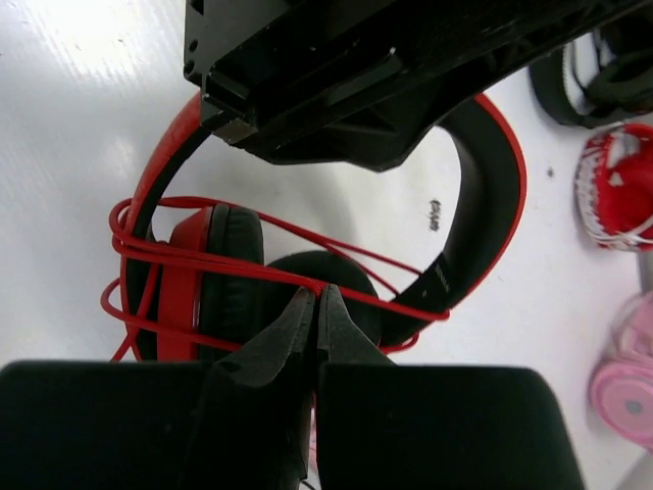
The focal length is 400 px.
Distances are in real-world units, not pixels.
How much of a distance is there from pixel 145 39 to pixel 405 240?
241 millimetres

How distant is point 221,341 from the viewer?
153mm

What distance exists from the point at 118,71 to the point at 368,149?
184 mm

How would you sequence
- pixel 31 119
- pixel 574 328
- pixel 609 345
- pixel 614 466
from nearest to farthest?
1. pixel 31 119
2. pixel 574 328
3. pixel 609 345
4. pixel 614 466

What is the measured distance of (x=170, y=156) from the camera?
125 mm

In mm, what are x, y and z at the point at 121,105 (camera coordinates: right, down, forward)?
(-128, -82, 238)

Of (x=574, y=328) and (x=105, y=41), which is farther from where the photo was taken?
(x=574, y=328)

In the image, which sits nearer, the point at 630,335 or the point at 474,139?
the point at 474,139

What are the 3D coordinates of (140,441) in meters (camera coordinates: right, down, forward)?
(-0.015, 0.015, 0.030)

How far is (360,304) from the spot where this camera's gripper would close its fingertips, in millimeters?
50

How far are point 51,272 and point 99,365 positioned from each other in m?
0.247

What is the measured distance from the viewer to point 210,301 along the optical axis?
6.04 inches

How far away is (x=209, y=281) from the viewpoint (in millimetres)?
154

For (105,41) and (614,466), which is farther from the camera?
(614,466)

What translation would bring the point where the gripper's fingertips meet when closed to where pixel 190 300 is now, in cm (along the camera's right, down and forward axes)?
(-4.9, 0.3, 0.2)

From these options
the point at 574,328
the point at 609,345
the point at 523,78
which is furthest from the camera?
the point at 609,345

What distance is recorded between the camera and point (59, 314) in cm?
23.7

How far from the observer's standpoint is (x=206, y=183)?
26.6cm

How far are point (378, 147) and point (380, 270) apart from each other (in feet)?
0.708

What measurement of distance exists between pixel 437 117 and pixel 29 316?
25.0cm

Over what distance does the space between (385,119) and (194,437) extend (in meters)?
0.107

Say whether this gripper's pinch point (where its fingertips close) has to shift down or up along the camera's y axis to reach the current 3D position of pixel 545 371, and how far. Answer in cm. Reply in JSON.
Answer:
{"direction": "down", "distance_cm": 13.6}

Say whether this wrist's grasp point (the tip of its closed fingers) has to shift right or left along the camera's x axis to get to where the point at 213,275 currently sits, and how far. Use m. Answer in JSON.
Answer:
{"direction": "left", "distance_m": 0.041}

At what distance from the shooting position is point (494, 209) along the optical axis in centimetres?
16.0

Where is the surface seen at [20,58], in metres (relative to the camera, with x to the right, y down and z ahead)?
(-0.169, -0.098, 0.213)

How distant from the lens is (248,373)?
0.229 feet

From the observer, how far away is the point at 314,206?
30.6cm
